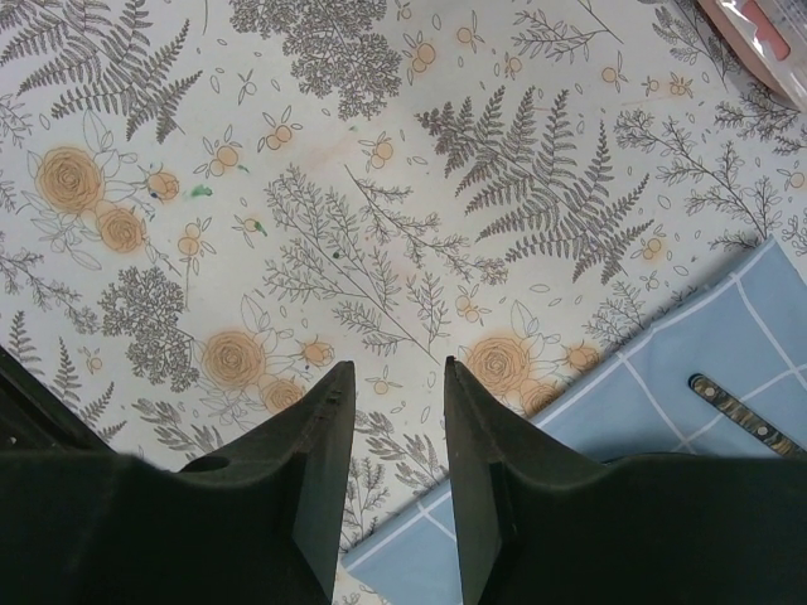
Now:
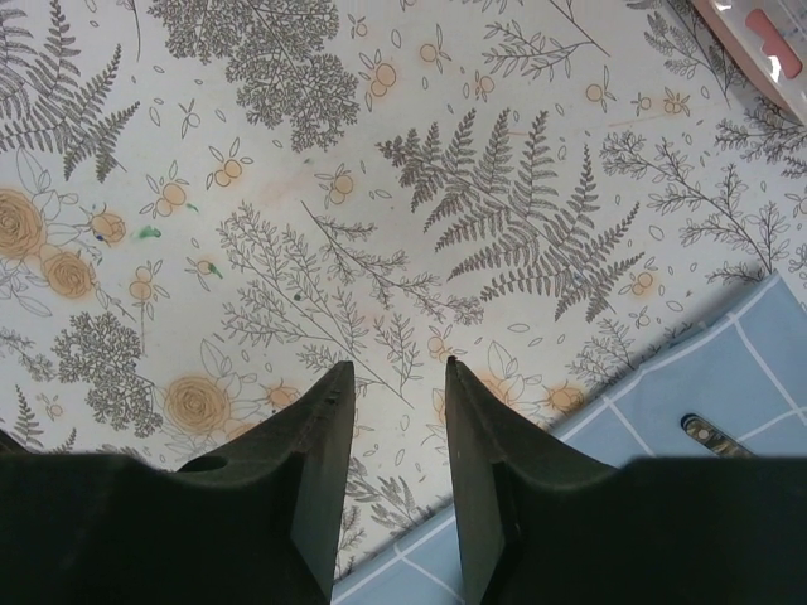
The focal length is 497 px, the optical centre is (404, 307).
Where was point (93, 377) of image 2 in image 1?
[136, 331]
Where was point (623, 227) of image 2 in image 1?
[634, 196]
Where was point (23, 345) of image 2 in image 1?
[70, 298]
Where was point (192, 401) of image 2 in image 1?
[229, 356]
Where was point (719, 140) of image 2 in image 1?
[718, 120]
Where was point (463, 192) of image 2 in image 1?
[492, 160]
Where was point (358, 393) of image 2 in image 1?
[389, 350]
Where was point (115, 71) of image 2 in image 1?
[182, 42]
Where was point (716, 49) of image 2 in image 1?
[715, 40]
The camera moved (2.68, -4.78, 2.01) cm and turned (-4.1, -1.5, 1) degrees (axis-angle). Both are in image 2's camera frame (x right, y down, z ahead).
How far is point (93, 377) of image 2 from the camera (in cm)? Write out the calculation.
In image 1: (136, 331)
Lens distortion: small
Without the rotation = (136, 331) rotated by (4.1, 1.5, -1) degrees = (153, 300)
Parallax in y = 300 - 377 = -77 px
Pixels from centre = 300 - 307 = -7 px
Depth = (focal length * move down - pixels from centre * move ahead) / parallax = (497 * (-4.78) - (-7) * 2.01) / (-77) = (-2375.66 - (-14.07)) / (-77) = -2361.59 / (-77) = 30.7 cm
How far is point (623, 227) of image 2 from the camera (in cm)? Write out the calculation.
In image 1: (634, 196)
Lens distortion: small
Without the rotation = (634, 196) rotated by (4.1, 1.5, -1) degrees = (652, 152)
Parallax in y = 152 - 227 = -75 px
Pixels from centre = 152 - 307 = -155 px
Depth = (focal length * move down - pixels from centre * move ahead) / parallax = (497 * (-4.78) - (-155) * 2.01) / (-75) = (-2375.66 - (-311.55)) / (-75) = -2064.11 / (-75) = 27.5 cm
